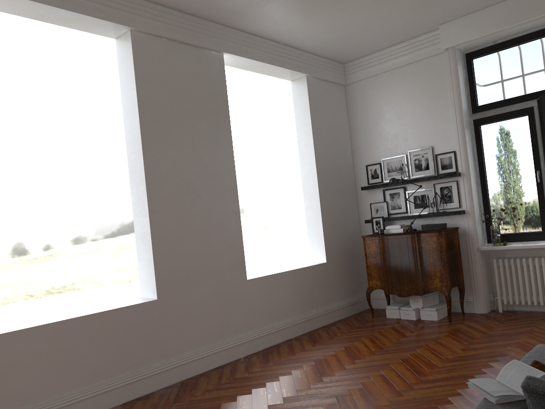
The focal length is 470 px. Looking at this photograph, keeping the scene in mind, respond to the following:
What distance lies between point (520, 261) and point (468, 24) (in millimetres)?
3210

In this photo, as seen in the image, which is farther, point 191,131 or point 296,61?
point 296,61

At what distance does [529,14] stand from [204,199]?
4.53 m

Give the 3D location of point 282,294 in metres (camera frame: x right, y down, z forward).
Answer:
(0.14, 1.04, 6.16)

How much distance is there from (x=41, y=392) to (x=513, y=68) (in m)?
6.60

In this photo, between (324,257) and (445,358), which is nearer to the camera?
(445,358)

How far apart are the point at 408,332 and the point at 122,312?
3437mm

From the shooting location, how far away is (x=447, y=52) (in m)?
6.55

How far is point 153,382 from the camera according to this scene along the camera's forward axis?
464 cm

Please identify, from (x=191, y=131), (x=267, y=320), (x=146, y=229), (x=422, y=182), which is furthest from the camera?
(x=422, y=182)

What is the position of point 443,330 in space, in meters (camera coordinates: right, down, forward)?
(2.08, 1.42, 5.75)

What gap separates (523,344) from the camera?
489 cm

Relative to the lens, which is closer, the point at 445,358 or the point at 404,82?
the point at 445,358

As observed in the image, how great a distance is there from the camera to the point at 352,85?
7636mm

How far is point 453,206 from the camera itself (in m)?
6.61

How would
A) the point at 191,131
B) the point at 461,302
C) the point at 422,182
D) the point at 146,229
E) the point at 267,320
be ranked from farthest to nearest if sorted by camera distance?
the point at 422,182
the point at 461,302
the point at 267,320
the point at 191,131
the point at 146,229

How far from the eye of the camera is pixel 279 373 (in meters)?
4.80

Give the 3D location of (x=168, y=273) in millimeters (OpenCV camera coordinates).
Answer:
(-1077, 610, 4908)

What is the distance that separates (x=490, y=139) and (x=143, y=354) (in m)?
5.27

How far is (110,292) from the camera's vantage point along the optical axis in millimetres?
18200

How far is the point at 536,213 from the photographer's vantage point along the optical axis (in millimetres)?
6190

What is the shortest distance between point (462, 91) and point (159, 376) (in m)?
5.31

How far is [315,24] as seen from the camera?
6.03 meters
